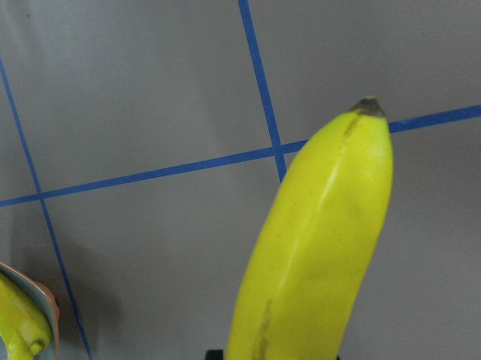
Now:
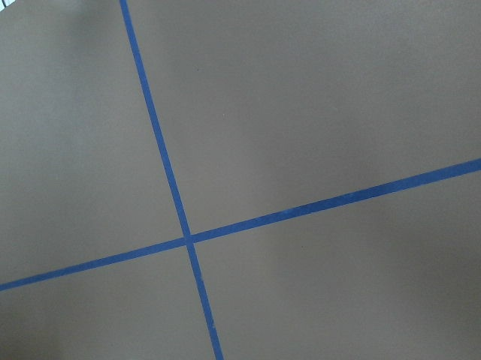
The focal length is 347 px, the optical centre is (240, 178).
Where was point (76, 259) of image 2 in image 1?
[144, 167]
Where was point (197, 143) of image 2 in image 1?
[298, 37]
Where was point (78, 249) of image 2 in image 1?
[147, 156]
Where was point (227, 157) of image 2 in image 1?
[335, 55]
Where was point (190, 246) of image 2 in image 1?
[279, 157]
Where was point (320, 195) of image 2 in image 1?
[451, 104]
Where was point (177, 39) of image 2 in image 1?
out of view
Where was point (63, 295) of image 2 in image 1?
[130, 203]
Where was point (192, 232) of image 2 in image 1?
[282, 142]
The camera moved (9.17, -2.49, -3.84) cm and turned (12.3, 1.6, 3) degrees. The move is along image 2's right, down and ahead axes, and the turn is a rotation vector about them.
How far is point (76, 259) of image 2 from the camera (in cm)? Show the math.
Match in image 1: (144, 167)
Lens distortion: small
Without the rotation = (144, 167) rotated by (-12.3, -1.6, -3) degrees = (133, 248)
Disparity in x = 133 − 76 = 57 px
Pixels from centre = 133 − 240 = -107 px
Depth = (focal length × move right − pixels from centre × move ahead) / disparity = (347 × 9.17 − (-107) × (-3.84)) / 57 = (3181.99 − 410.88) / 57 = 2771.11 / 57 = 48.6 cm
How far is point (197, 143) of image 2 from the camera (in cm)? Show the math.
Match in image 1: (298, 37)
Lens distortion: small
Without the rotation = (298, 37) rotated by (-12.3, -1.6, -3) degrees = (280, 116)
Disparity in x = 280 − 197 = 83 px
Pixels from centre = 280 − 240 = 40 px
Depth = (focal length × move right − pixels from centre × move ahead) / disparity = (347 × 9.17 − 40 × (-3.84)) / 83 = (3181.99 − (-153.6)) / 83 = 3335.59 / 83 = 40.2 cm
